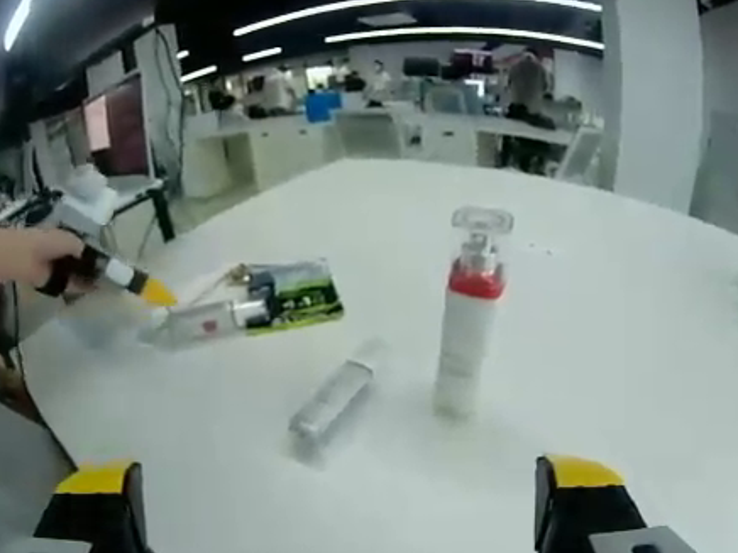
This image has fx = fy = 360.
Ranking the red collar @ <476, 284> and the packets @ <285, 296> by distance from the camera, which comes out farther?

the packets

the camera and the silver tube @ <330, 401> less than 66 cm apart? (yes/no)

yes

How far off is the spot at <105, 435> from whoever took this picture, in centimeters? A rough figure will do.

26 cm

